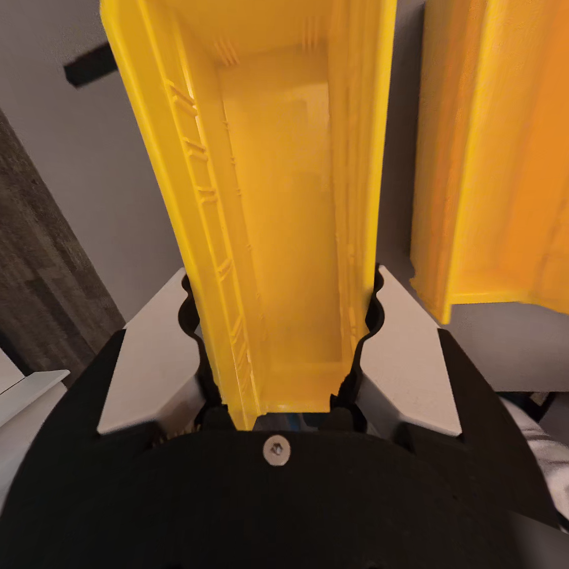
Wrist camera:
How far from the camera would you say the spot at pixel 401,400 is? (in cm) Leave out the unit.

6.3

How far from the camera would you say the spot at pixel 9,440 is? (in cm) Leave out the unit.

170.0

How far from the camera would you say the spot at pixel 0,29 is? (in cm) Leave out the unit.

30.5

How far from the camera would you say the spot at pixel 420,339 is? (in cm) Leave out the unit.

8.1

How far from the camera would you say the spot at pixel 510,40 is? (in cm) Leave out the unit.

22.9

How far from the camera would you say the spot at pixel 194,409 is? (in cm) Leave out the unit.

7.1

